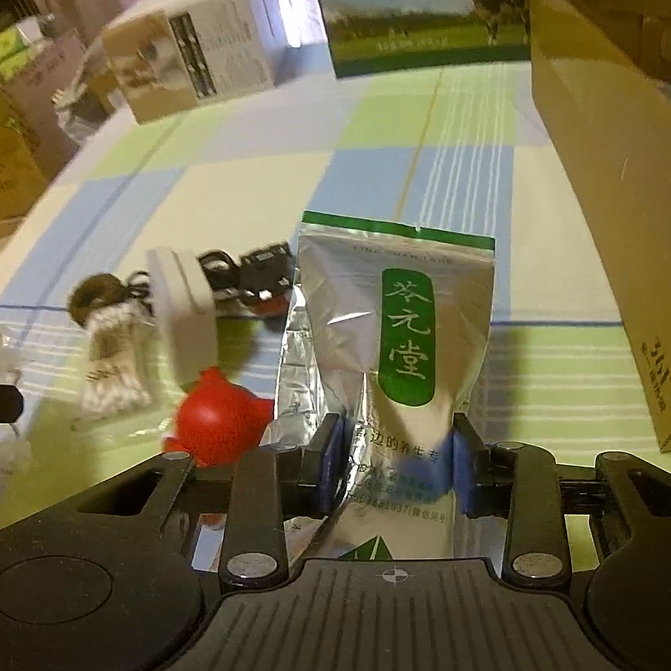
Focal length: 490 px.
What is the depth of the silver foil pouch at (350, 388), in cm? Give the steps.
Physical span ≈ 5.2 cm
Edge pixels: (279, 378), (464, 405)
Span in pixels = √((464 − 279)² + (405 − 378)²) = 187 px
Depth = focal length × physical span ÷ span in pixels = 490 × 5.2 ÷ 187 = 13.6 cm
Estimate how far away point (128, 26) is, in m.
0.405
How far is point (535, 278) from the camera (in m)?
0.276
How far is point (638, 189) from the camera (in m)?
0.197
